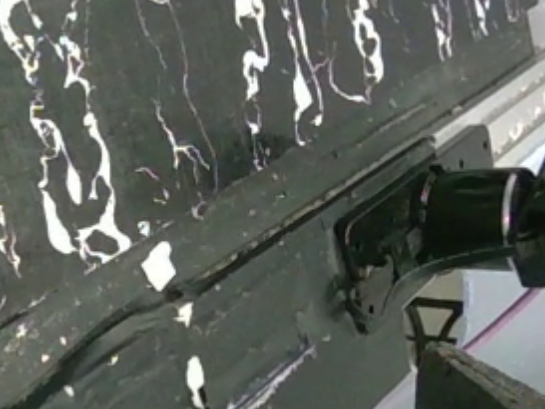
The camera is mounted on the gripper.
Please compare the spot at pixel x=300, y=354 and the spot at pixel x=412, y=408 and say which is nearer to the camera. spot at pixel x=300, y=354
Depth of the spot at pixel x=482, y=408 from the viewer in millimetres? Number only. 123
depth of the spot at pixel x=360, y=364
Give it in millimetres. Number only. 507
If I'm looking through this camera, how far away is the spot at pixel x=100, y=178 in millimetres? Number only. 346
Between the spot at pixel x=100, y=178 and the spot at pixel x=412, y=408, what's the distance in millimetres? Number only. 300
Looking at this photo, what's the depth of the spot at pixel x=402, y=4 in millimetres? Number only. 549
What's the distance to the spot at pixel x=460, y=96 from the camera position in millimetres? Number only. 622
